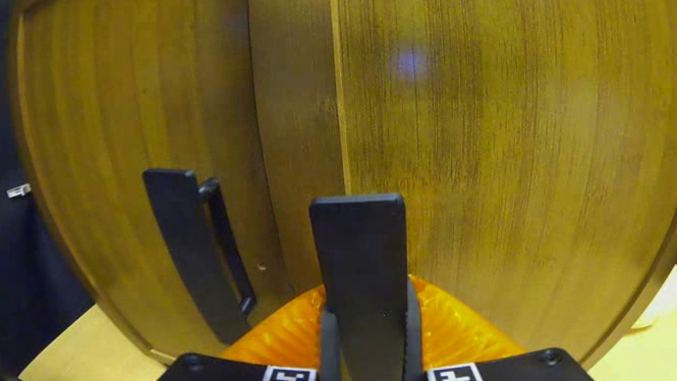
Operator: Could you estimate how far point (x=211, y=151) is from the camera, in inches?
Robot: 5.3 inches
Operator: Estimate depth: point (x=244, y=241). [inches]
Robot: 6.0 inches
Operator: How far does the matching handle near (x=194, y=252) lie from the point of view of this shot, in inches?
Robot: 5.1 inches
